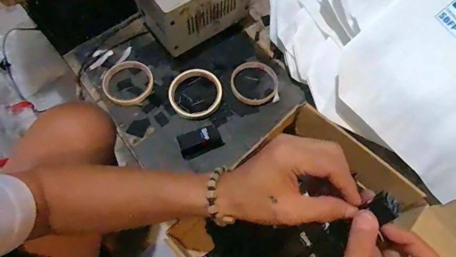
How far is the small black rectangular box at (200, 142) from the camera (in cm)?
50.1
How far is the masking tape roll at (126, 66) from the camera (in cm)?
55.2
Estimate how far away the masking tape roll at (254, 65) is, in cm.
55.8
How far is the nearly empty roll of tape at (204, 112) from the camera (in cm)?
54.0
